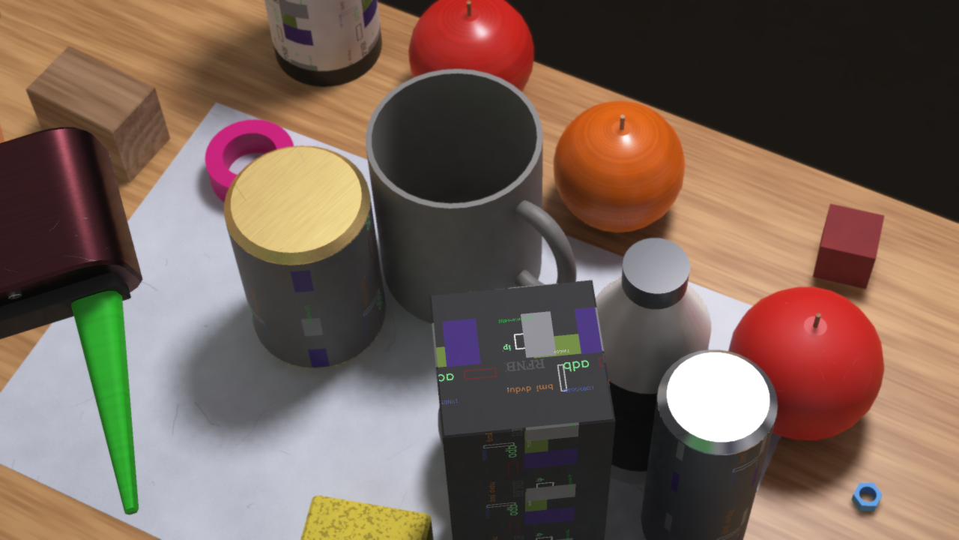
> Range to the nut at (869, 490)? I need it in cm. Reply in plain English.
Looks like 81.5 cm.
> Range to the mug at (459, 162)? I need it in cm. Reply in plain English.
Looks like 89.8 cm.
> Range to the block at (848, 246)? I need it in cm. Reply in plain English.
Looks like 86.7 cm.
> Range to the can at (307, 255)? I need it in cm. Reply in plain English.
Looks like 77.8 cm.
> Range to the surface at (832, 230)? I need it in cm. Reply in plain English.
Looks like 87.3 cm.
> Range to the surface at (284, 200)? I need it in cm. Reply in plain English.
Looks like 79.5 cm.
> Say whether the surface at (813, 246) is located less than 38 cm from the camera that shot this.
no
